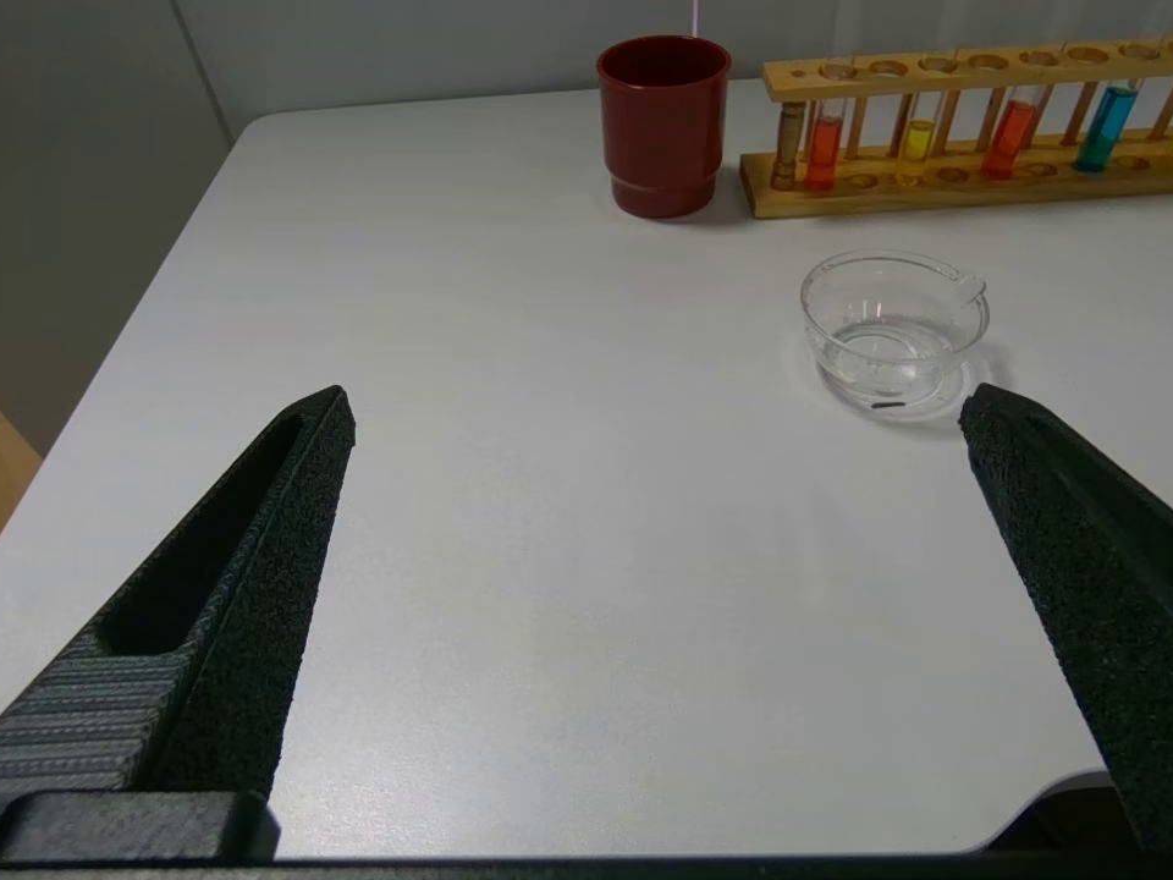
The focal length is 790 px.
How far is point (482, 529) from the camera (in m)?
0.351
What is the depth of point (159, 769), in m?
0.066
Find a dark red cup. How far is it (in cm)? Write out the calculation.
Position in the image: (671, 163)
Edge pixels: (602, 126), (722, 126)
Span in the image = 722 - 602 = 120 px
Real span ≈ 7.3 cm
Distance = focal length * real span / span in the image = 790 * 7.3 / 120 = 48.1 cm
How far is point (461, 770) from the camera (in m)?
0.278
